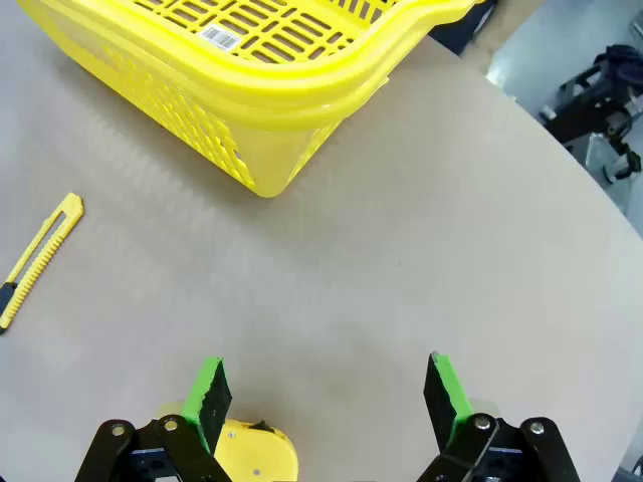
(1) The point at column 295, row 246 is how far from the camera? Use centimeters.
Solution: 25.9 centimeters from the camera.
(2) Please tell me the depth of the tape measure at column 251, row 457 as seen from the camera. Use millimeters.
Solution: The camera is 205 millimeters from the tape measure at column 251, row 457.
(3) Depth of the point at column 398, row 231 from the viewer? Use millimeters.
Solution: The depth is 272 millimeters.
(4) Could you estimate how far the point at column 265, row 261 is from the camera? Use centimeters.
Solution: 25.4 centimeters.
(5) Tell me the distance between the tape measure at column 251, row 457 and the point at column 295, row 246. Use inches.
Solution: My estimate is 5.9 inches.
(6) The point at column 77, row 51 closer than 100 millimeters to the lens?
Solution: Nope
